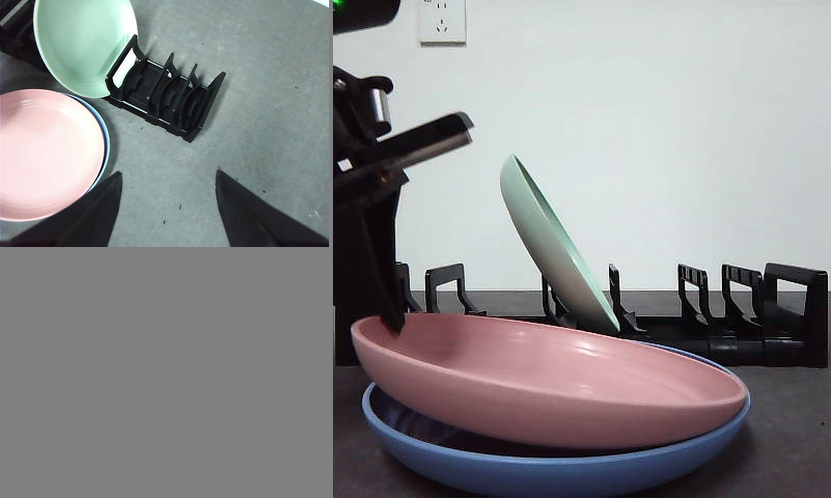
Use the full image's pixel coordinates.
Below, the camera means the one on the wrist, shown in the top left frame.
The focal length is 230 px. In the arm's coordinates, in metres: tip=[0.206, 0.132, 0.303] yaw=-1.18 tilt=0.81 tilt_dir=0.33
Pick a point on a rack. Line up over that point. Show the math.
Rack: pixel (164, 94)
Where the gripper would land: (155, 213)
Gap right in the image ≈ 0.008 m
Gap up in the image ≈ 0.206 m
Image right, in the arm's axes = (cos(yaw), sin(yaw)) = (cos(-1.18), sin(-1.18)) = (0.381, -0.925)
Image up, in the arm's axes = (-sin(yaw), cos(yaw)) = (0.925, 0.381)
Move = gap right × image right + gap up × image up = 0.008 × (0.381, -0.925) + 0.206 × (0.925, 0.381) = (0.194, 0.071) m
Target = tip + move = (0.206, 0.132) + (0.194, 0.071) = (0.400, 0.203) m
Distance to move = √(0.194² + 0.071²) = 0.207 m
Lined up already (within 0.02 m)? 0.207 ≥ 0.02, so no
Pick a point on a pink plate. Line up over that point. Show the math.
Pink plate: pixel (47, 151)
Where the gripper would land: (155, 213)
Gap right in the image ≈ -0.182 m
Gap up in the image ≈ 0.091 m
Image right, in the arm's axes = (cos(yaw), sin(yaw)) = (cos(-1.18), sin(-1.18)) = (0.381, -0.925)
Image up, in the arm's axes = (-sin(yaw), cos(yaw)) = (0.925, 0.381)
Move = gap right × image right + gap up × image up = -0.182 × (0.381, -0.925) + 0.091 × (0.925, 0.381) = (0.015, 0.203) m
Target = tip + move = (0.206, 0.132) + (0.015, 0.203) = (0.221, 0.335) m
Distance to move = √(0.015² + 0.203²) = 0.204 m
Lined up already (within 0.02 m)? 0.204 ≥ 0.02, so no
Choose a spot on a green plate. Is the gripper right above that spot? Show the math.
Green plate: pixel (84, 43)
Where the gripper would land: (155, 213)
Gap right in the image ≈ -0.130 m
Gap up in the image ≈ 0.258 m
Image right, in the arm's axes = (cos(yaw), sin(yaw)) = (cos(-1.18), sin(-1.18)) = (0.381, -0.925)
Image up, in the arm's axes = (-sin(yaw), cos(yaw)) = (0.925, 0.381)
Move = gap right × image right + gap up × image up = -0.130 × (0.381, -0.925) + 0.258 × (0.925, 0.381) = (0.189, 0.219) m
Target = tip + move = (0.206, 0.132) + (0.189, 0.219) = (0.395, 0.351) m
Distance to move = √(0.189² + 0.219²) = 0.289 m
Lined up (within 0.02 m)? 0.289 ≥ 0.02, so no
